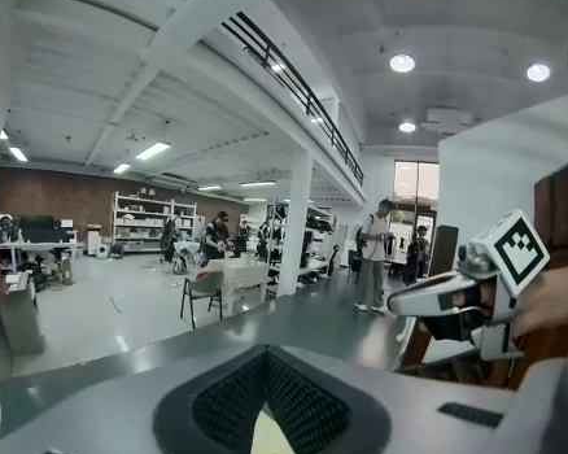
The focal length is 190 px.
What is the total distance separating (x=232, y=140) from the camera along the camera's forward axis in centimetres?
353.9

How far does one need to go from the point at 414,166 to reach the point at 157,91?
883.8 cm

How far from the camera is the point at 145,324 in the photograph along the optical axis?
191.6 cm

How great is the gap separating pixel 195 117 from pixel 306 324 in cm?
335.4

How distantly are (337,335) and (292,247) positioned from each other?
5.311ft

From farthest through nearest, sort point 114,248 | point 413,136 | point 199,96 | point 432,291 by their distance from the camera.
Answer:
point 413,136 → point 114,248 → point 199,96 → point 432,291

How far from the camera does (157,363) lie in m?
1.042

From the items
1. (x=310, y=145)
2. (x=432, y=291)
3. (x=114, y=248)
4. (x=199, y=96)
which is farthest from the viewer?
(x=114, y=248)

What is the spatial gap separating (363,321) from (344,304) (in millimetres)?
636

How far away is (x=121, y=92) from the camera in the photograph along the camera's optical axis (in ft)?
5.800

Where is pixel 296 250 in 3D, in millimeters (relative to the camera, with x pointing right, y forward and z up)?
(211, 3279, -400)

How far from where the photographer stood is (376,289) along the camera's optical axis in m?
3.160

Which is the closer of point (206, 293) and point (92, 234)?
point (206, 293)

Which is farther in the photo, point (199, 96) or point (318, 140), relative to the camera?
point (318, 140)

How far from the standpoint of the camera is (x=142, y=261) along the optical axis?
15.730 feet

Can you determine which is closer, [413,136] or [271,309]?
[271,309]

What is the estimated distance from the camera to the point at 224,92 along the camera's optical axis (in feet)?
5.872

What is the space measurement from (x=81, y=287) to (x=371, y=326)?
190.82 inches

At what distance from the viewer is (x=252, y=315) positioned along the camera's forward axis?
7.250 feet

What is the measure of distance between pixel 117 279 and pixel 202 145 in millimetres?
3338

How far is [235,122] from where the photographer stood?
2849 mm

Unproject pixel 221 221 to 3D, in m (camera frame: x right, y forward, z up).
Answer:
(-1.249, 3.790, 0.132)

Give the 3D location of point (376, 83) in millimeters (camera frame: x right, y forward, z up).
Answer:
(2779, 5010, 4247)
